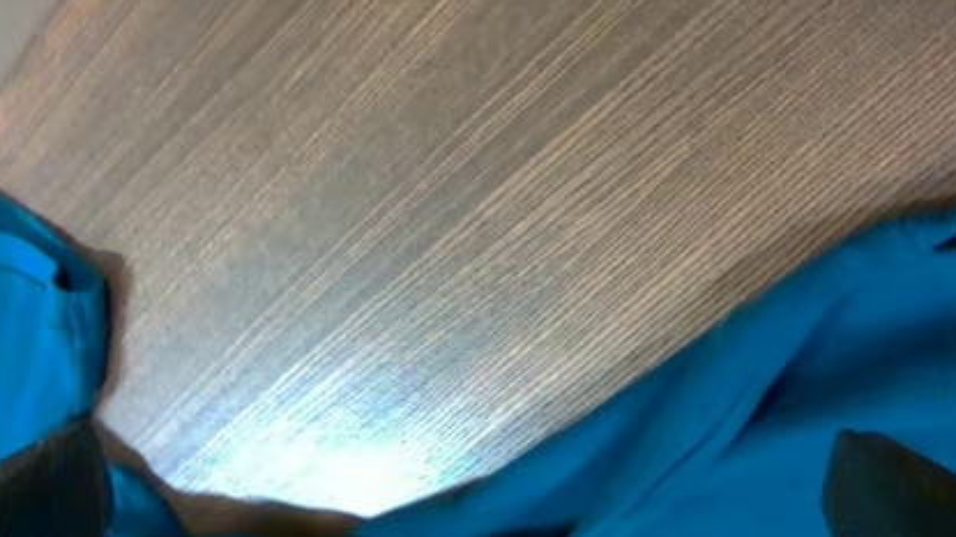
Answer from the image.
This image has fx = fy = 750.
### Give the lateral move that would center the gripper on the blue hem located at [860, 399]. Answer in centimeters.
To line the gripper up with the blue hem located at [860, 399], it needs to move 11.0 cm right.

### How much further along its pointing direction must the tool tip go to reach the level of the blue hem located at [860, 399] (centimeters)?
Along where the gripper points, the separation between its tips and the blue hem located at [860, 399] is 10.2 cm.

